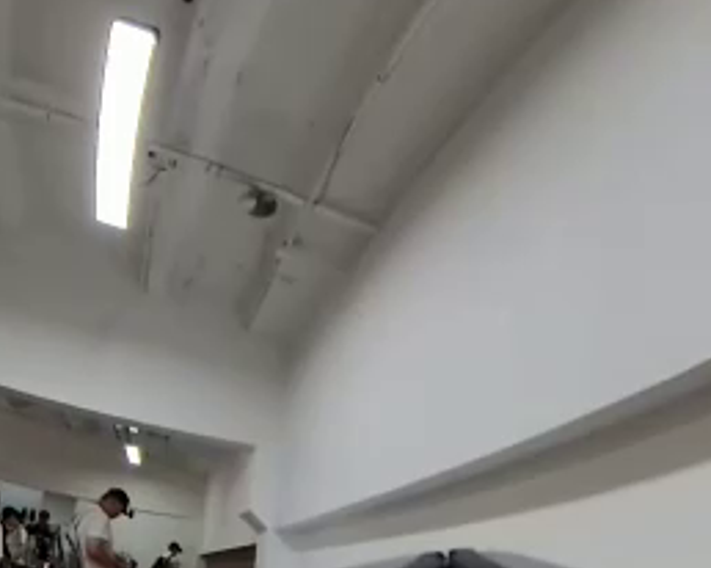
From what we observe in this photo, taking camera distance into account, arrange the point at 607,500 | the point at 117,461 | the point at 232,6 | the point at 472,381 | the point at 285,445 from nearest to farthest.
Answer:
1. the point at 607,500
2. the point at 472,381
3. the point at 232,6
4. the point at 285,445
5. the point at 117,461

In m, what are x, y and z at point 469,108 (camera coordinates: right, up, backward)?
(0.533, 0.872, -1.949)

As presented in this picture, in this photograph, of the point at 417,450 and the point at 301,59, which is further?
the point at 301,59

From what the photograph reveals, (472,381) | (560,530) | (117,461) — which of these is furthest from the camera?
(117,461)

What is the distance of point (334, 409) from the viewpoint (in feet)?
7.401

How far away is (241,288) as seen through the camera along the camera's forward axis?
3.485 meters

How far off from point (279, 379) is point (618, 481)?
3027 millimetres

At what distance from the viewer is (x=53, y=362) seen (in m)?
2.788

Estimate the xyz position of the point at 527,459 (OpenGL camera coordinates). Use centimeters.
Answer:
(50.1, -51.2, -107.4)

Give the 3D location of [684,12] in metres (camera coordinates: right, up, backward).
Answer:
(0.893, 0.839, -0.890)

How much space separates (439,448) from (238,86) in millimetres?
2047

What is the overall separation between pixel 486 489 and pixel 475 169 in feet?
4.170

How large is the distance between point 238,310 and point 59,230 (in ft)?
5.383

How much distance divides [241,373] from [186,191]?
5.002ft

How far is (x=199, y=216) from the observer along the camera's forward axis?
9.453 ft

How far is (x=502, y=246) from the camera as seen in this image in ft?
4.354

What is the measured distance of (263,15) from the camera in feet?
6.184

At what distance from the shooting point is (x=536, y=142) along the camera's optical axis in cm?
136.2

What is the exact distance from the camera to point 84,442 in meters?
5.225

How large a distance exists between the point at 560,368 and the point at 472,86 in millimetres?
1483

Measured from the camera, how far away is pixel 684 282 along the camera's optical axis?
0.687m
